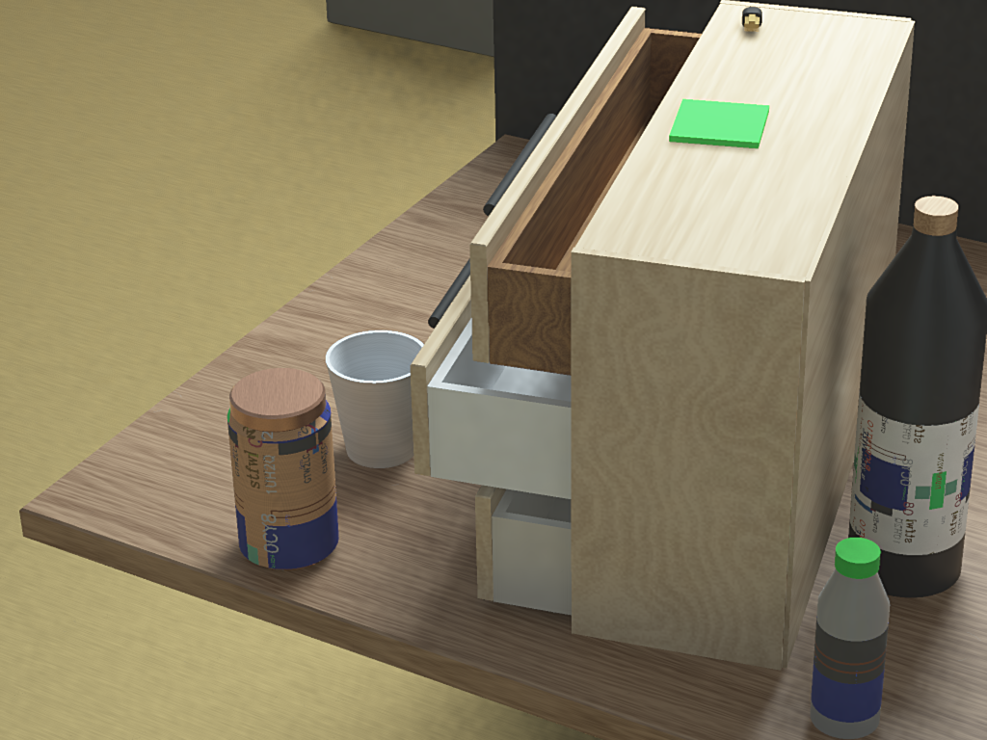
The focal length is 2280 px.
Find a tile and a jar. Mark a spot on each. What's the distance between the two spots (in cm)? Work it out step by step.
Tile: at (719, 123), depth ≈ 169.4 cm
Jar: at (282, 468), depth ≈ 172.0 cm
Gap across the image ≈ 41.6 cm
Depth gap = 172.0 - 169.4 = 2.6 cm
Straight-line distance = √(gap across the image² + depth gap²) = √(41.6² + 2.6²) = 41.7 cm
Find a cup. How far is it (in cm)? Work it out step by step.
Location: (374, 395)
Edges: (363, 466), (376, 330)
Size in pixels = √((376 - 363)² + (466 - 330)²) = 137 px
Real size ≈ 11.4 cm
Distance from the camera = focal length × real size / size in pixels = 2280 × 11.4 / 137 = 189.7 cm
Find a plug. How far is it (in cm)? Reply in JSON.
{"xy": [752, 18], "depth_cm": 184.7}
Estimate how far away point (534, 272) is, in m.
1.569
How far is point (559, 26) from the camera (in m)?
2.351
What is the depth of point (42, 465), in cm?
310.7
